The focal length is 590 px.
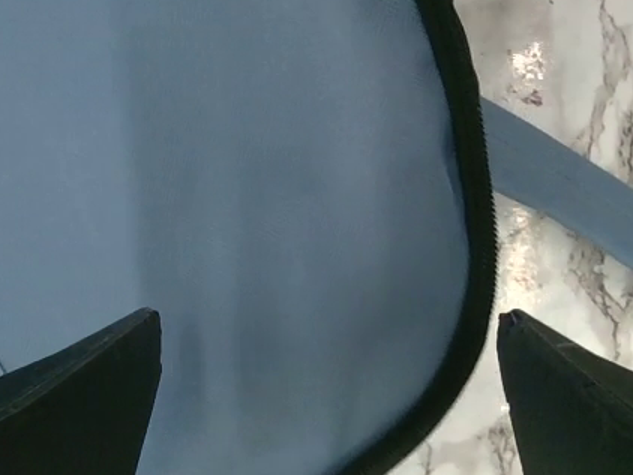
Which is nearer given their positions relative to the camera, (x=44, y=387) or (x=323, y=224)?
(x=44, y=387)

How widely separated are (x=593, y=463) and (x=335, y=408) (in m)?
0.098

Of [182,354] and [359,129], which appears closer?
[359,129]

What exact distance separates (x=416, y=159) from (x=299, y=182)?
33mm

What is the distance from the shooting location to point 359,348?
0.173 meters

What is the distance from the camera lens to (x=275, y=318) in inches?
6.88

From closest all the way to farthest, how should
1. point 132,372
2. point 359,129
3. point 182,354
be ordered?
point 132,372
point 359,129
point 182,354

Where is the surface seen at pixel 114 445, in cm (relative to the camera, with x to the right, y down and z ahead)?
(-4.1, 4.2, 12.1)

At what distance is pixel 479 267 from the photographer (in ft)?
0.544

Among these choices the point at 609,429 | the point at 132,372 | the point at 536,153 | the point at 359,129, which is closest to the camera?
the point at 609,429

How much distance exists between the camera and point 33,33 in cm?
17.8

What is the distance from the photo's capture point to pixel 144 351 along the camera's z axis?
5.43 inches

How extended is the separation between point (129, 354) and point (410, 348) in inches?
3.20

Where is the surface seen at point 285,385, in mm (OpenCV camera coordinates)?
(-9, 45, 177)

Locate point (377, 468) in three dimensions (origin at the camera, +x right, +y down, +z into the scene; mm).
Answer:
(19, 72, 181)

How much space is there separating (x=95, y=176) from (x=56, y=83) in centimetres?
2.9

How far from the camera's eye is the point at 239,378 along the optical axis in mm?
180

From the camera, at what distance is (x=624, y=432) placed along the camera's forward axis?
0.078 m

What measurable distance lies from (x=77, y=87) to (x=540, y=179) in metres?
0.171

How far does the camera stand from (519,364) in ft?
0.420

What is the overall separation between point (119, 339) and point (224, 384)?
0.063 m

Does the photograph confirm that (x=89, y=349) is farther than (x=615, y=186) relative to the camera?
No

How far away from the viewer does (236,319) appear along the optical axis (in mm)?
178
